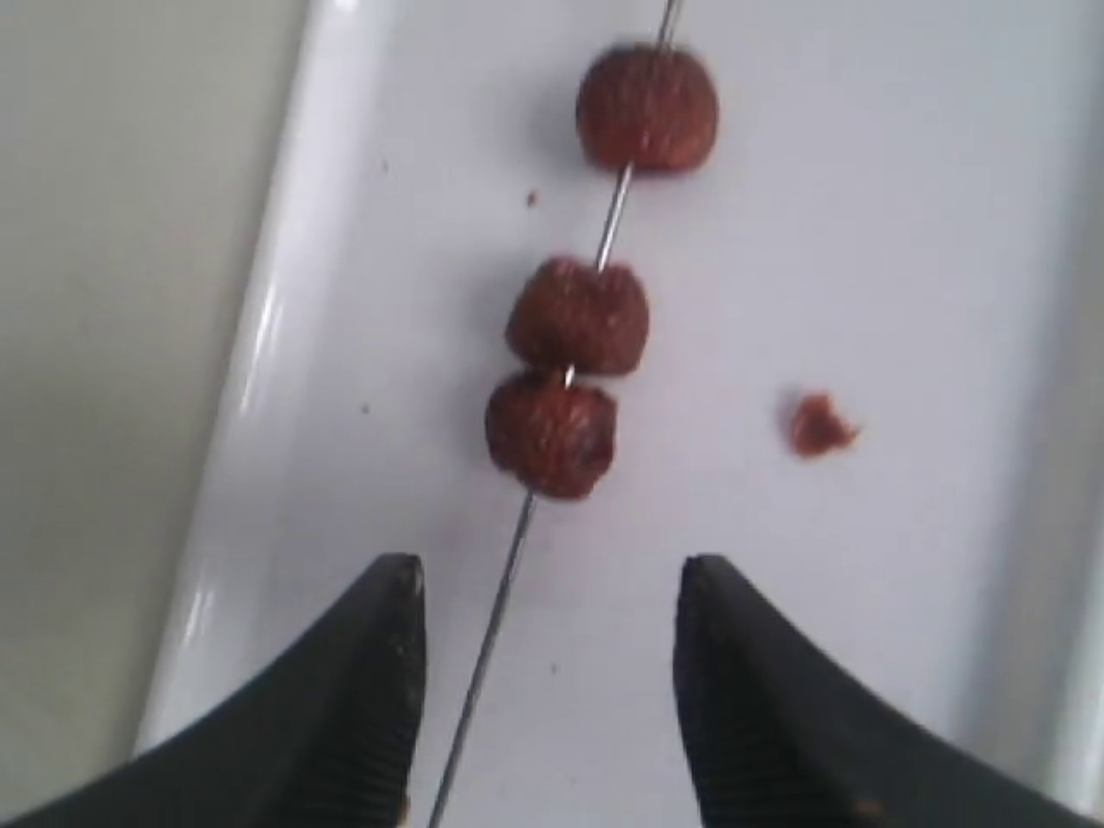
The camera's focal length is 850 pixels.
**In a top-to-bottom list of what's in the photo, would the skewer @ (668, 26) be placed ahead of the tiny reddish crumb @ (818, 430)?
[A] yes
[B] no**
A

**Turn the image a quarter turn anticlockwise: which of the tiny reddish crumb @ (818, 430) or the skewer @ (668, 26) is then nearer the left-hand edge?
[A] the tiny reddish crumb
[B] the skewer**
B

